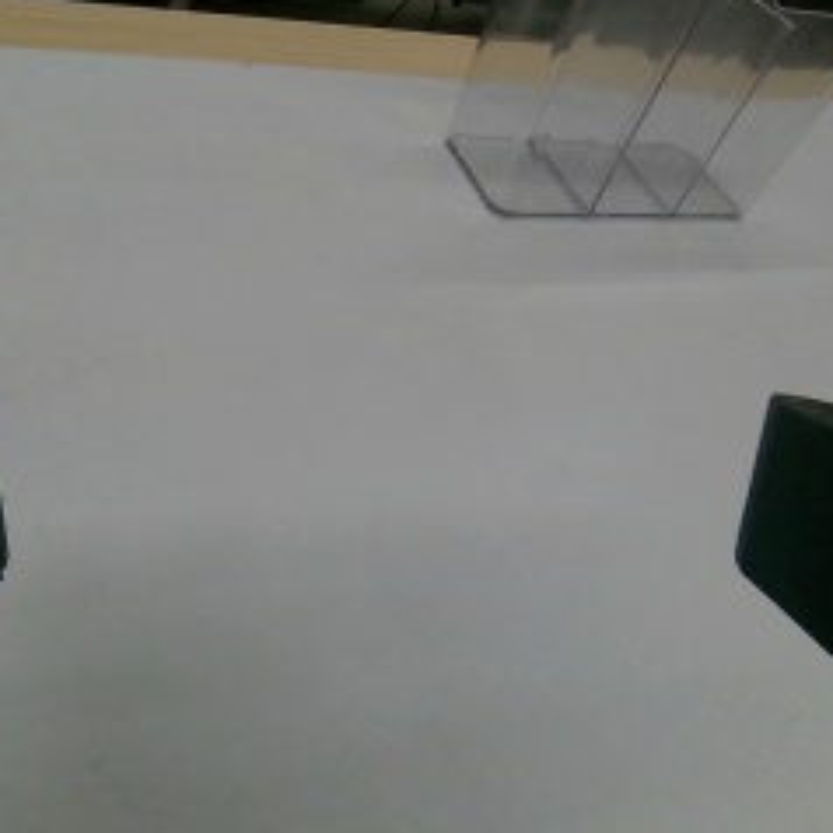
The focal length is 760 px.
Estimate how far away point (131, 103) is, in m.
0.300
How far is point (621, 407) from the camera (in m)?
0.238
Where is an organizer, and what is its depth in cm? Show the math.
Position in the image: (645, 99)
Endpoints: (456, 105), (820, 105)
Size in pixels = 820 - 456 = 364 px
True size ~ 14.4 cm
Distance = focal length * true size / size in pixels = 760 * 14.4 / 364 = 30.1 cm
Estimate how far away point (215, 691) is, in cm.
16.0
